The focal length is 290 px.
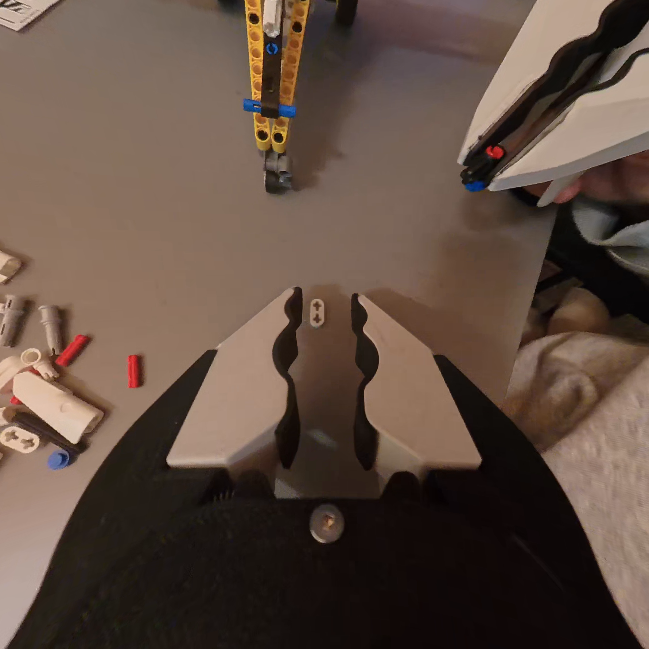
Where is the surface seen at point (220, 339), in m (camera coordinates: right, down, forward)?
(-0.054, 0.007, 0.154)

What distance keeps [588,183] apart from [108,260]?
0.275 metres

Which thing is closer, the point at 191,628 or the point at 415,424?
the point at 191,628

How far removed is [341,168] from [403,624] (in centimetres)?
21.1

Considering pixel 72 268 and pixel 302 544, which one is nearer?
pixel 302 544

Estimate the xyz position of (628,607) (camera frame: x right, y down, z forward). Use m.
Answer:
(0.114, 0.106, 0.108)

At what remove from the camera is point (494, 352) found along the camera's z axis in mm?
171

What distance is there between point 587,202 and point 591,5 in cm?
14.1

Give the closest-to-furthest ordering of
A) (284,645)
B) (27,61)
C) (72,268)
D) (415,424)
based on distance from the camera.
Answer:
(284,645), (415,424), (72,268), (27,61)

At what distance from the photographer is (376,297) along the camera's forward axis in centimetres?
17.2

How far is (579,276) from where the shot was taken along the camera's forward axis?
0.261 metres

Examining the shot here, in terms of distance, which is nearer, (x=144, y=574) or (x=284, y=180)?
(x=144, y=574)

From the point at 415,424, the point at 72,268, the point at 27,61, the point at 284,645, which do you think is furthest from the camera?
the point at 27,61

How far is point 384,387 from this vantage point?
3.22 inches

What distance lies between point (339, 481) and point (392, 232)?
0.146 m

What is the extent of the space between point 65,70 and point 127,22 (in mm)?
58

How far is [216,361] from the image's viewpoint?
0.092 m

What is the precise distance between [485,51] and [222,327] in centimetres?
32.0

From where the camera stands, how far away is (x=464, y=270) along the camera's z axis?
0.606 feet

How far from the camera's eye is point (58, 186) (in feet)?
0.540

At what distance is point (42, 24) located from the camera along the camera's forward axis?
0.636 ft

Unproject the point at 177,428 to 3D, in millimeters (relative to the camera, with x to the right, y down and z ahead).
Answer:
(-35, 25, 71)

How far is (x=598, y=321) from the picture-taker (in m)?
0.247
